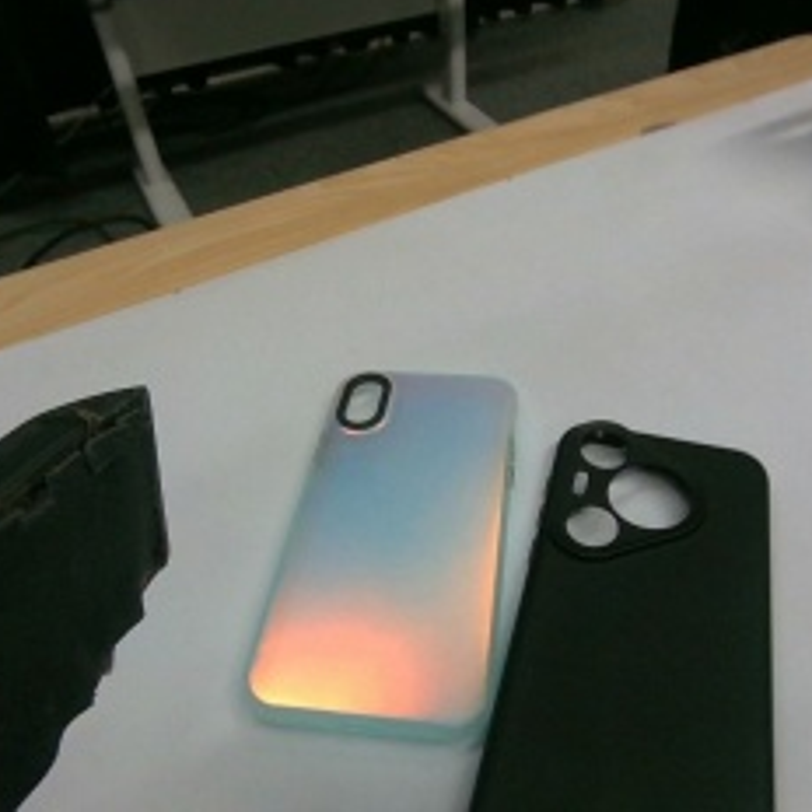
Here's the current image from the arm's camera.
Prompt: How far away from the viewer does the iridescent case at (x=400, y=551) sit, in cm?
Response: 25.6 centimeters, roughly.

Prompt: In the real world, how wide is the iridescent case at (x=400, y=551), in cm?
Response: It's about 7.4 centimeters across.

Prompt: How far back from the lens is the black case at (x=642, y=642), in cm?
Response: Roughly 22.9 centimeters.

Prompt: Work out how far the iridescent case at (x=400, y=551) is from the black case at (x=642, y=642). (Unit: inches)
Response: Best guess: 3.3 inches.

